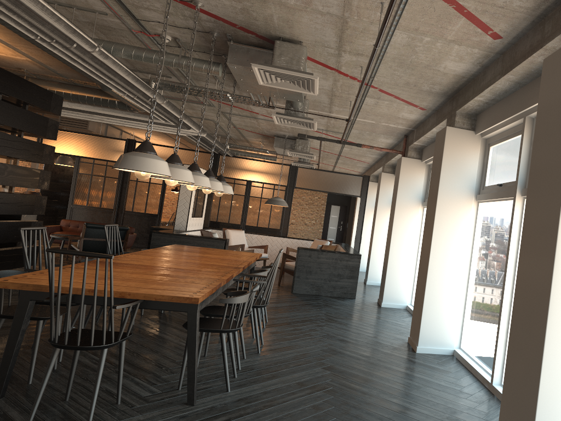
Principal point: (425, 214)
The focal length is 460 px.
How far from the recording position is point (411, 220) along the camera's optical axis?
813 cm

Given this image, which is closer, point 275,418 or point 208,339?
point 275,418

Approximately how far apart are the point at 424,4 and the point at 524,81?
1.21 meters

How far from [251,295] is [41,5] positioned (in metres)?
2.76

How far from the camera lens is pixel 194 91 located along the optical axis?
20.0ft

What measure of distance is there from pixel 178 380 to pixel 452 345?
2.92 metres

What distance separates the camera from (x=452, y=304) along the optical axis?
5392 millimetres

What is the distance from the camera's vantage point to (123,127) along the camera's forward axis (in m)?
11.9

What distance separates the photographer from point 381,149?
8161 millimetres

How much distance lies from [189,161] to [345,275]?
6110mm

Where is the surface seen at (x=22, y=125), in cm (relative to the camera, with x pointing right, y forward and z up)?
(-548, 620, 121)

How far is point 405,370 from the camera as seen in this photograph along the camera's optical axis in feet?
14.9

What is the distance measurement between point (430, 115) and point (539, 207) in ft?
13.5

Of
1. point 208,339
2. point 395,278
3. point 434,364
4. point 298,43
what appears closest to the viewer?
point 208,339

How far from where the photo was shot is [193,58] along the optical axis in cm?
499

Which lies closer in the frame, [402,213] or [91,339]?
[91,339]

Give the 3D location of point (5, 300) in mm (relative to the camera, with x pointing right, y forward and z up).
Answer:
(-4844, 5262, -981)

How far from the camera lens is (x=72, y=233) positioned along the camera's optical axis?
10.1 m

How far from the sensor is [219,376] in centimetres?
377

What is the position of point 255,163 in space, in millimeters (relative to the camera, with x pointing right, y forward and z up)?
(-4485, 12049, 1374)

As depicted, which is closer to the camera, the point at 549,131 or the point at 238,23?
the point at 549,131

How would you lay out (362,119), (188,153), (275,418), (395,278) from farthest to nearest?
(188,153) → (395,278) → (362,119) → (275,418)

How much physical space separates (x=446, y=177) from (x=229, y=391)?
3.14 meters
